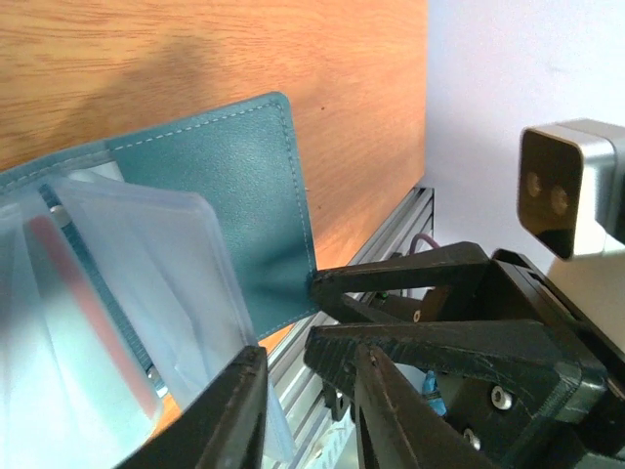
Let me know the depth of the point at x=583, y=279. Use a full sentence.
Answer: The point at x=583, y=279 sits 142 millimetres from the camera.
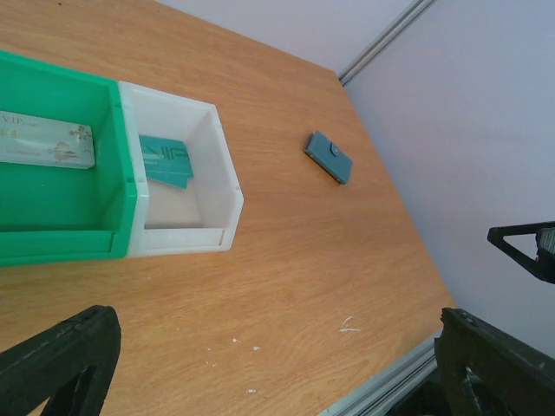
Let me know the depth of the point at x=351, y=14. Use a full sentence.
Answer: The point at x=351, y=14 sits 795 millimetres from the camera.
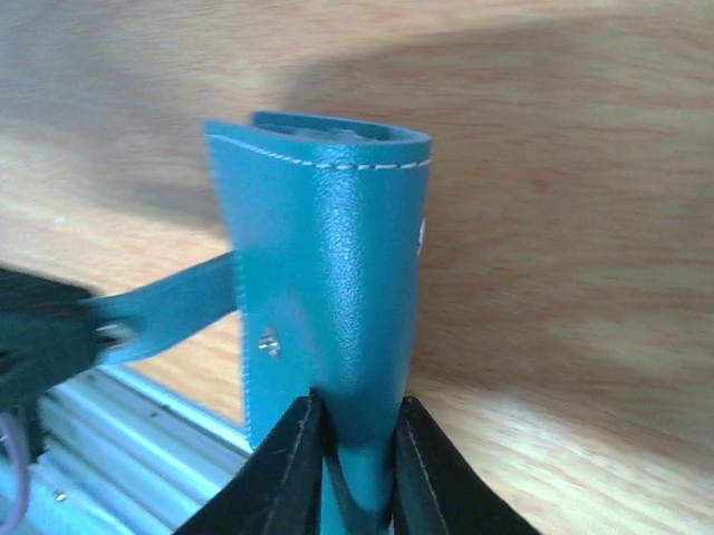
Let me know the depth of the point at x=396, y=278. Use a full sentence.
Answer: The point at x=396, y=278 sits 71 millimetres from the camera.
